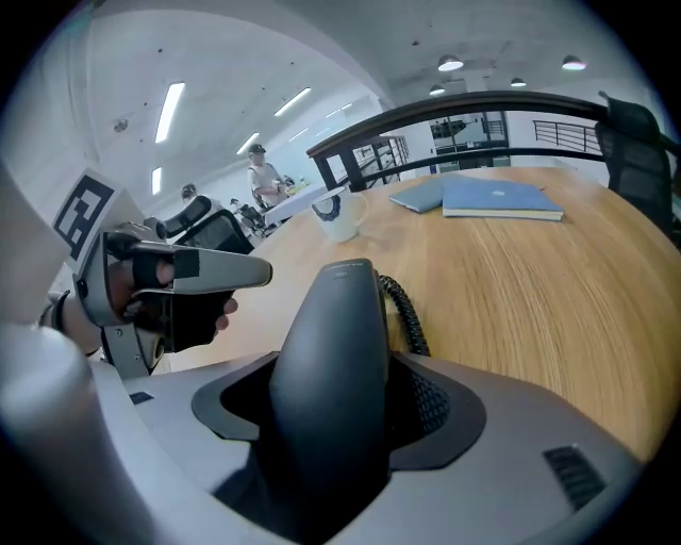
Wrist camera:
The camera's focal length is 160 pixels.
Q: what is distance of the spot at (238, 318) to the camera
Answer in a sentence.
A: I'd say 26.6 cm.
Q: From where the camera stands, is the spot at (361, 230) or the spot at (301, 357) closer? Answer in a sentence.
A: The spot at (301, 357) is the nearer one.
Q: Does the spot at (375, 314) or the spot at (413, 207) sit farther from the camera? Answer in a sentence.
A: The farther one is the spot at (413, 207).
